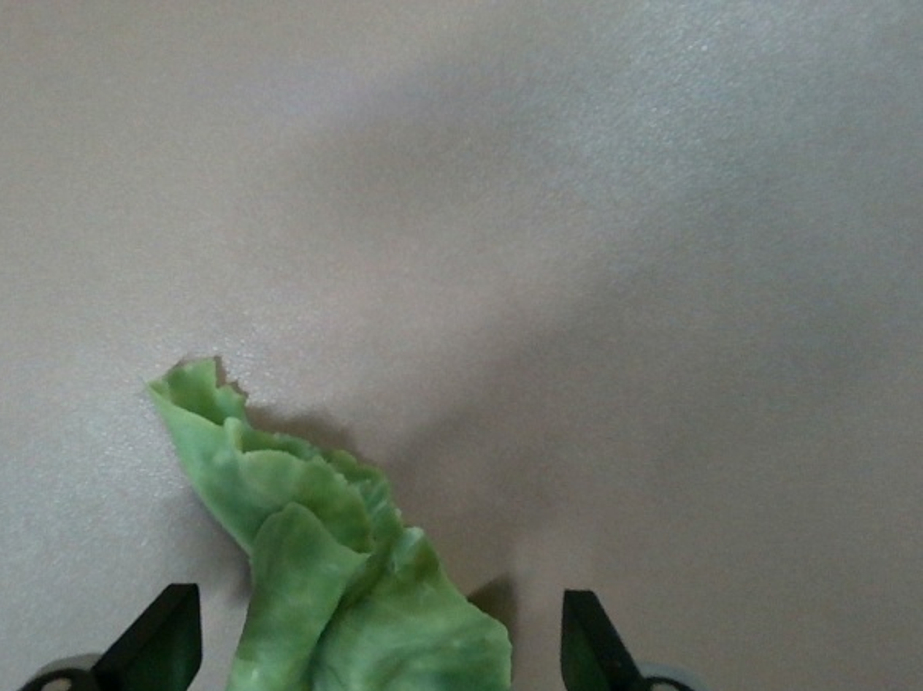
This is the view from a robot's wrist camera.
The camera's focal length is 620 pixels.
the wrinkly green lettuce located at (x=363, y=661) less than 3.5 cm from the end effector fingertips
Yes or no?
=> Yes.
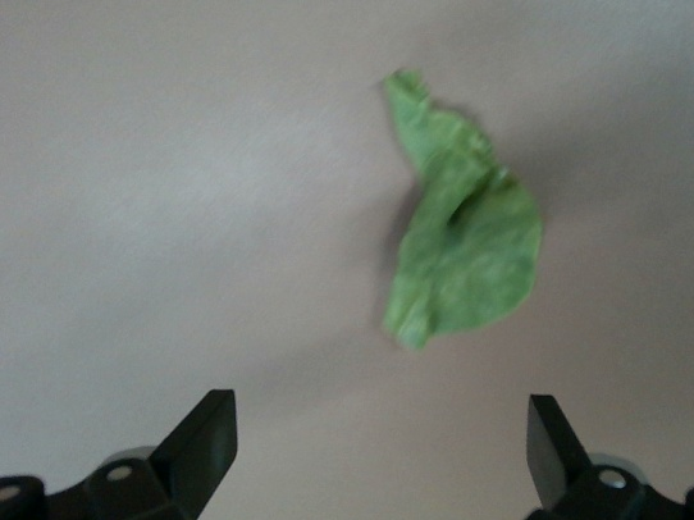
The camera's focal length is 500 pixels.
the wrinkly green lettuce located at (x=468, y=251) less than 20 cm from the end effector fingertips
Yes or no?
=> Yes.
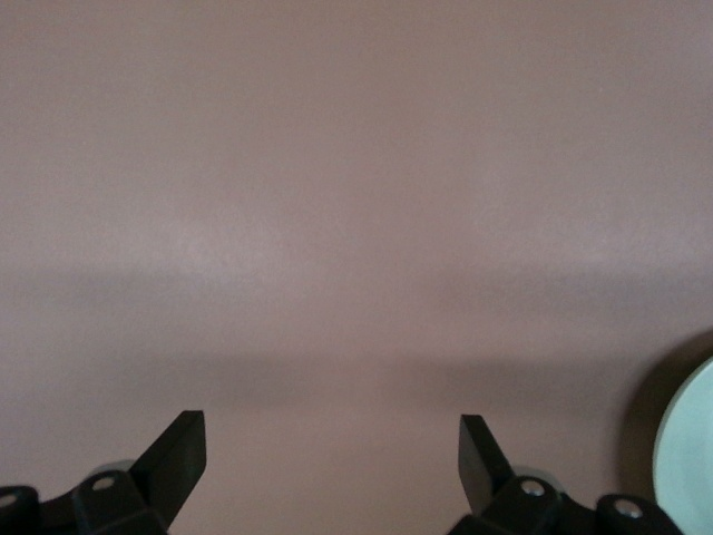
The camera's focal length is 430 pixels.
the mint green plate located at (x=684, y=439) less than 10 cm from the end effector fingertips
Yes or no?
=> No.
